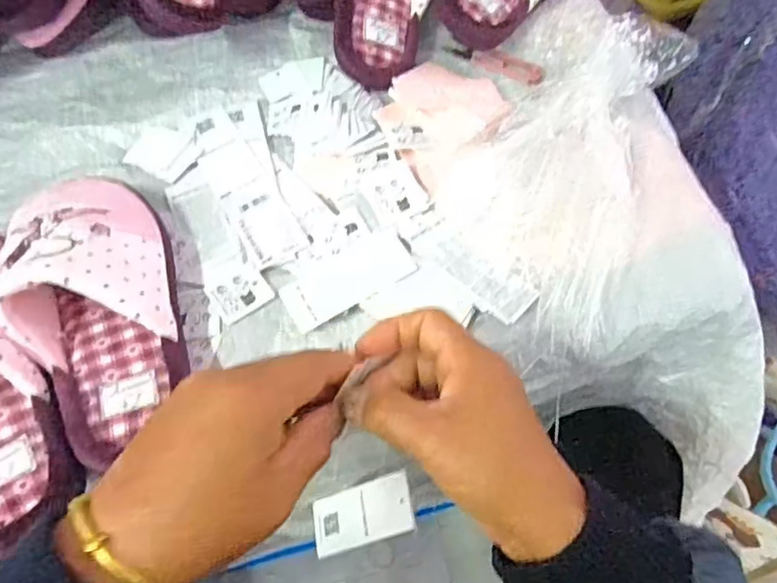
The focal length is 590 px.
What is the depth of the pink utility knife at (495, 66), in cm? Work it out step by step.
Edges: (444, 46), (541, 81)
Real size across the line of sight ≈ 9.7 cm
Size in the image = √((541 − 444)² + (81 − 46)²) = 103 px
Distance = focal length × real size ÷ size in the image = 590 × 9.7 ÷ 103 = 55.6 cm
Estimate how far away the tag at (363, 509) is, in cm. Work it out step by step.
Edges: (314, 530), (411, 500)
Real size across the line of sight ≈ 8.1 cm
Size in the image = √((411 − 314)² + (530 − 500)²) = 102 px
Distance = focal length × real size ÷ size in the image = 590 × 8.1 ÷ 102 = 46.9 cm
